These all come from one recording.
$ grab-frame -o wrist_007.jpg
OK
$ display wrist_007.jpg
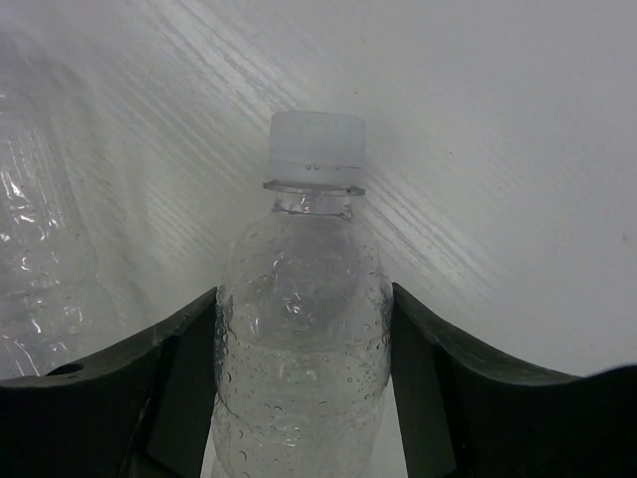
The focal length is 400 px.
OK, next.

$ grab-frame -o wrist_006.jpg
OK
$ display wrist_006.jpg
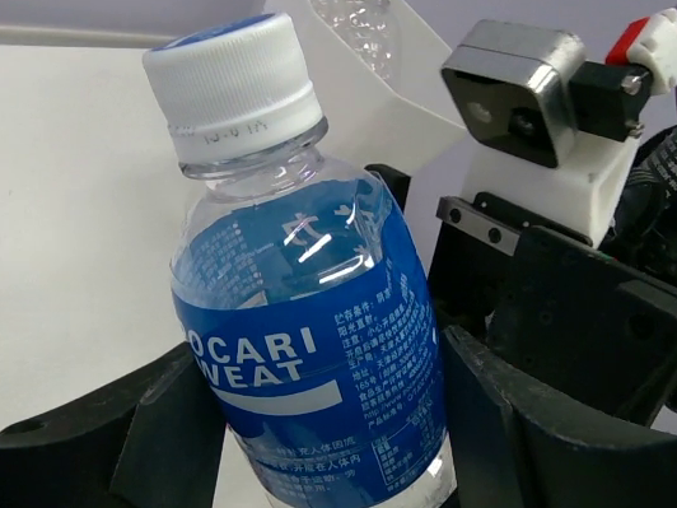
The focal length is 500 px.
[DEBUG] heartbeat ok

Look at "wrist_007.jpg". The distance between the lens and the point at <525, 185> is 0.17 meters.
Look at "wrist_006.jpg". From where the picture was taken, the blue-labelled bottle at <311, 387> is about 0.10 meters away.
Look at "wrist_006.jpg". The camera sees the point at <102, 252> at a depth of 0.48 meters.
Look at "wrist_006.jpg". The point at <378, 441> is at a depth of 0.11 meters.
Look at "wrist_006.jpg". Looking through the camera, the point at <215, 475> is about 0.12 meters away.
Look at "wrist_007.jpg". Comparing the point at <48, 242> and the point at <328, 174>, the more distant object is the point at <48, 242>.
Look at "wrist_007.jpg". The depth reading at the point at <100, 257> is 0.17 meters.
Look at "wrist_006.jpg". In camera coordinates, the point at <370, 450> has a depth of 0.11 meters.
